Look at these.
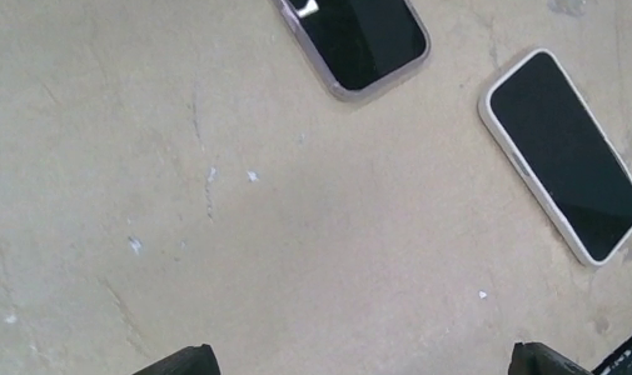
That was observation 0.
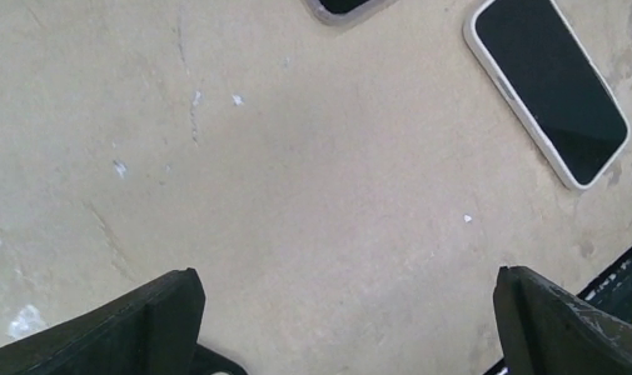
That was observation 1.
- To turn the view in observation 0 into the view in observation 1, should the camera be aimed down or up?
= down
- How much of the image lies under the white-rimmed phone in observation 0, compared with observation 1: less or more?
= less
